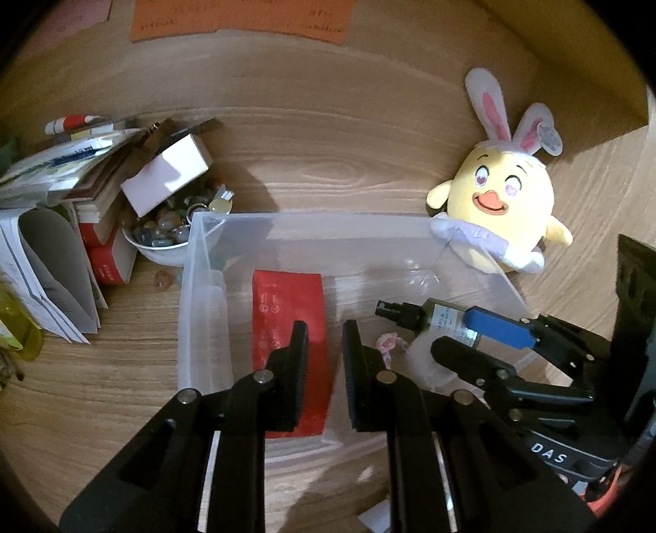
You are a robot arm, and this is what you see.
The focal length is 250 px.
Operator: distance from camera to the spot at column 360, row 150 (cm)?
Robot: Estimated at 28.0 cm.
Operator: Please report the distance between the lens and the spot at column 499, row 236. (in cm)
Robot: Its depth is about 23.9 cm.
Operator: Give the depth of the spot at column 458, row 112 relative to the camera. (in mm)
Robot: I'd say 264 mm.
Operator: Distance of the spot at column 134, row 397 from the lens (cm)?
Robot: That's 12.6 cm.
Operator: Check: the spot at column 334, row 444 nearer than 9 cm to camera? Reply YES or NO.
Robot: NO.
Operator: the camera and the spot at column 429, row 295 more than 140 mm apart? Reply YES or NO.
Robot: YES.
